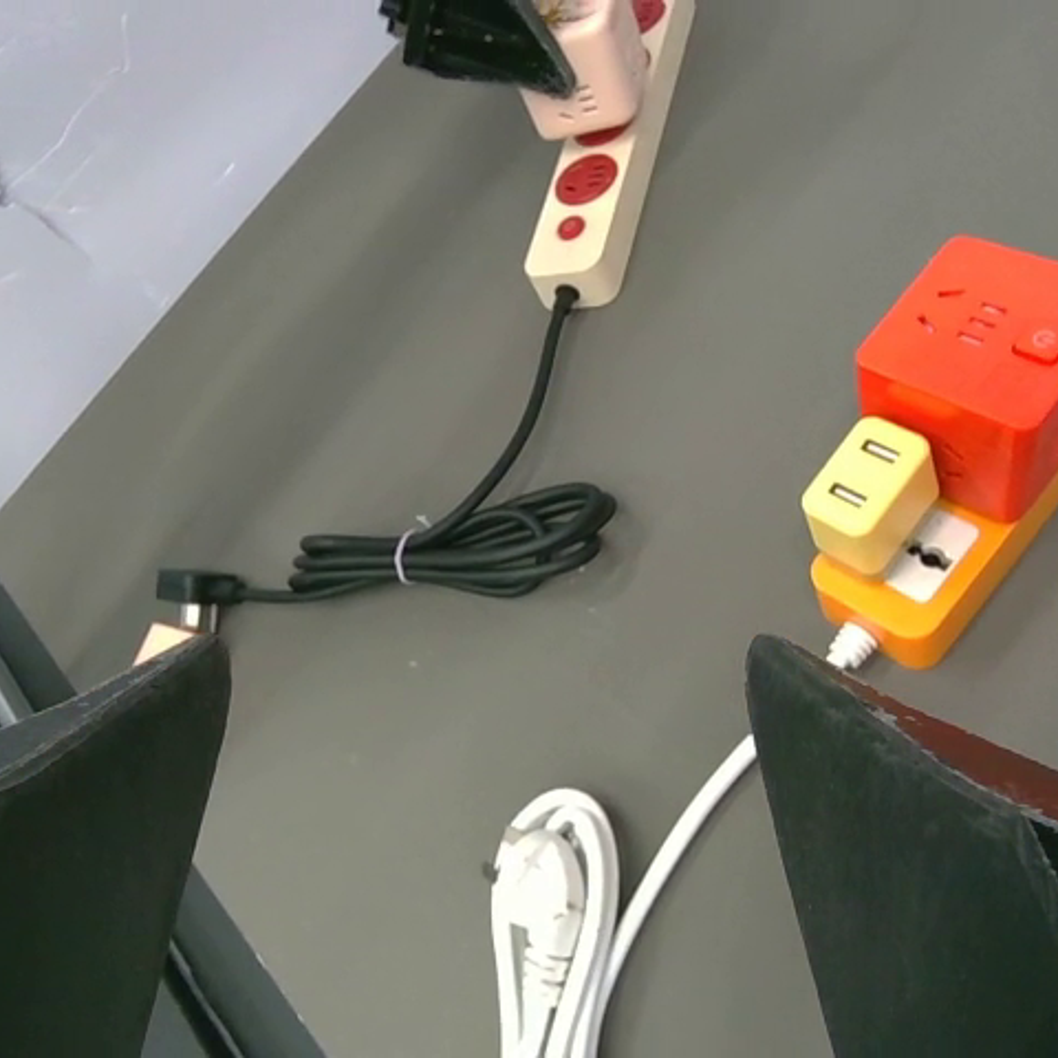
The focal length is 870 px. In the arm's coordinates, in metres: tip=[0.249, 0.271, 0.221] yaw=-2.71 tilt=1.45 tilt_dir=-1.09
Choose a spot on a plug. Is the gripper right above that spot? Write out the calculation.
Plug: pixel (995, 364)
Spot straight below the gripper: (740, 875)
Offset right in the image ≈ 0.114 m
Offset up in the image ≈ 0.117 m
Image right, in the arm's axes = (cos(yaw), sin(yaw)) = (cos(-2.71), sin(-2.71)) = (-0.908, -0.418)
Image up, in the arm's axes = (-sin(yaw), cos(yaw)) = (0.418, -0.908)
Move = offset right × image right + offset up × image up = 0.114 × (-0.908, -0.418) + 0.117 × (0.418, -0.908) = (-0.055, -0.154) m
New position = tip + move = (0.249, 0.271) + (-0.055, -0.154) = (0.194, 0.117) m
Length of the move = √((-0.055)² + (-0.154)²) = 0.164 m
Lined up (within 0.02 m)? 0.164 ≥ 0.02, so no
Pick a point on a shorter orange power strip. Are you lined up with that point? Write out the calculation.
Shorter orange power strip: pixel (929, 596)
Spot straight below the gripper: (740, 875)
Offset right in the image ≈ 0.084 m
Offset up in the image ≈ 0.077 m
Image right, in the arm's axes = (cos(yaw), sin(yaw)) = (cos(-2.71), sin(-2.71)) = (-0.908, -0.418)
Image up, in the arm's axes = (-sin(yaw), cos(yaw)) = (0.418, -0.908)
Move = offset right × image right + offset up × image up = 0.084 × (-0.908, -0.418) + 0.077 × (0.418, -0.908) = (-0.044, -0.105) m
New position = tip + move = (0.249, 0.271) + (-0.044, -0.105) = (0.205, 0.166) m
Length of the move = √((-0.044)² + (-0.105)²) = 0.114 m
Lined up (within 0.02 m)? 0.114 ≥ 0.02, so no
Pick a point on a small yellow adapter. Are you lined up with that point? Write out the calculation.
Small yellow adapter: pixel (869, 490)
Spot straight below the gripper: (740, 875)
Offset right in the image ≈ 0.072 m
Offset up in the image ≈ 0.096 m
Image right, in the arm's axes = (cos(yaw), sin(yaw)) = (cos(-2.71), sin(-2.71)) = (-0.908, -0.418)
Image up, in the arm's axes = (-sin(yaw), cos(yaw)) = (0.418, -0.908)
Move = offset right × image right + offset up × image up = 0.072 × (-0.908, -0.418) + 0.096 × (0.418, -0.908) = (-0.025, -0.117) m
New position = tip + move = (0.249, 0.271) + (-0.025, -0.117) = (0.224, 0.154) m
Length of the move = √((-0.025)² + (-0.117)²) = 0.120 m
Lined up (within 0.02 m)? 0.120 ≥ 0.02, so no
